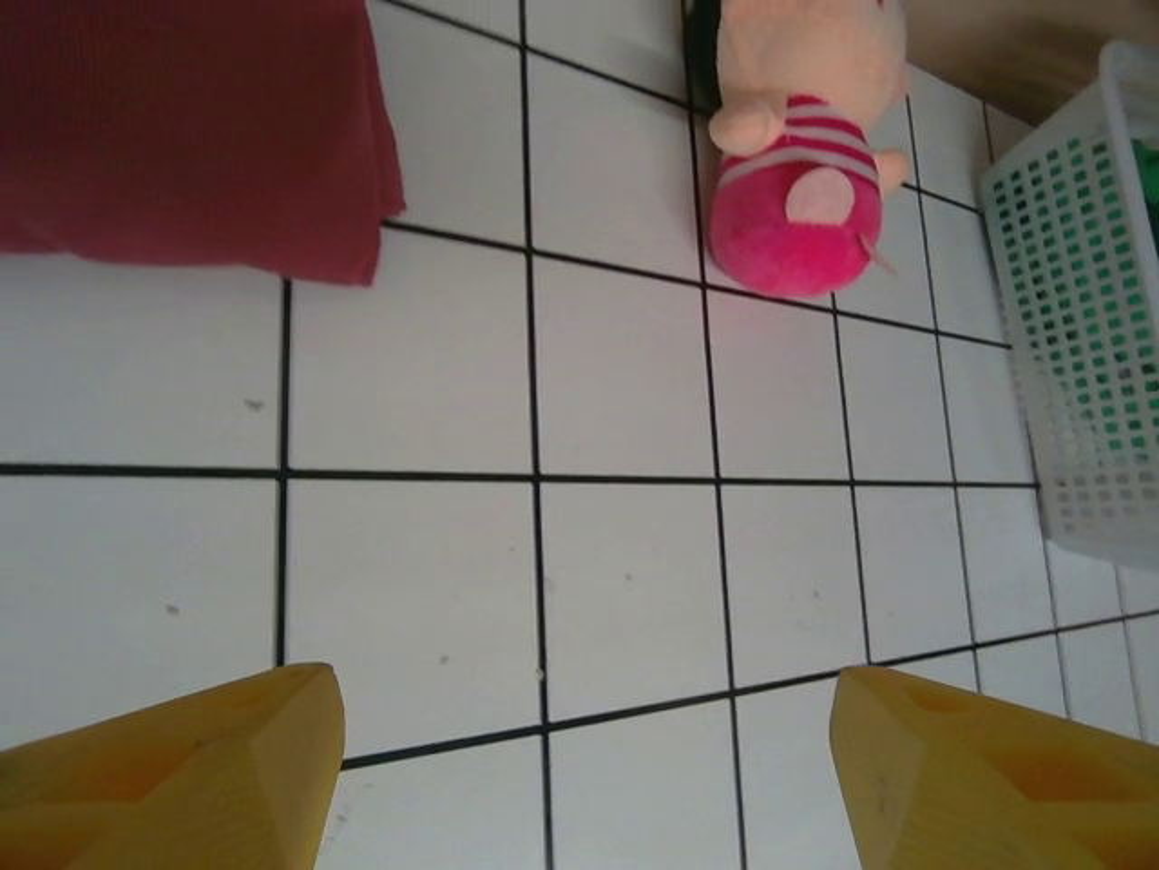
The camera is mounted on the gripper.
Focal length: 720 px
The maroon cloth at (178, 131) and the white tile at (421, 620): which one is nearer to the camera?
the maroon cloth

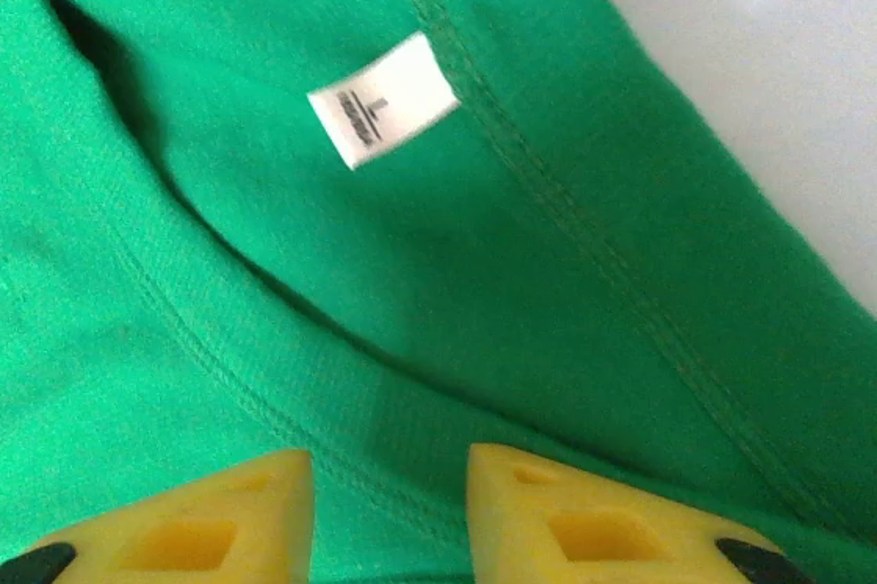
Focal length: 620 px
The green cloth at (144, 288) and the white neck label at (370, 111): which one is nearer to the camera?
the white neck label

